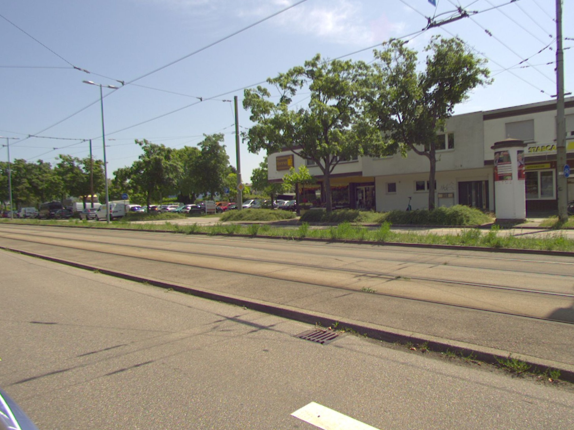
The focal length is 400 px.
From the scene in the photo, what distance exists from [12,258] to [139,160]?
120ft

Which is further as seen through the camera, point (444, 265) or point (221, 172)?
point (221, 172)

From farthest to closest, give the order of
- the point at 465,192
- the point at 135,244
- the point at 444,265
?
the point at 465,192 > the point at 135,244 > the point at 444,265

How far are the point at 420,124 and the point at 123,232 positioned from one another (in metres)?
18.4

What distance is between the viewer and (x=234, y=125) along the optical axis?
34.7m

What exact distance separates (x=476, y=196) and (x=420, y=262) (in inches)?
903

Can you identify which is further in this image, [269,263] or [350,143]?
[350,143]

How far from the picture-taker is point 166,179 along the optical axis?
154 ft

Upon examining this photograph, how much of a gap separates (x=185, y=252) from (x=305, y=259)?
4.72m

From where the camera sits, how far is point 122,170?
48.3 metres

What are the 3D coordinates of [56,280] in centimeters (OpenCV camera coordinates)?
(-516, 142, 937)

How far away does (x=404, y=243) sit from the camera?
11.6 meters

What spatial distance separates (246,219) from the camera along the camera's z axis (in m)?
32.4

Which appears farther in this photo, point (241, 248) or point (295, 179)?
point (295, 179)

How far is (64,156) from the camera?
61.8 meters

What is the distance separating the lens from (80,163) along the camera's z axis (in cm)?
6074

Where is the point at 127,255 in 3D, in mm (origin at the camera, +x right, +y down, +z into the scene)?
(-5078, 1245, 13150)

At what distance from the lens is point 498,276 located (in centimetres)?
691

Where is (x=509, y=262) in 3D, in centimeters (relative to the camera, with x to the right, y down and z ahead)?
(489, 102, 836)

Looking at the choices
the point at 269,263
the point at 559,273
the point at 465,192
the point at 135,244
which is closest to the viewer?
the point at 559,273

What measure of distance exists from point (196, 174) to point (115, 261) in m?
37.9

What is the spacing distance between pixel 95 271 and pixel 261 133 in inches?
726

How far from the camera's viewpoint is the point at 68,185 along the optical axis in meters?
62.6
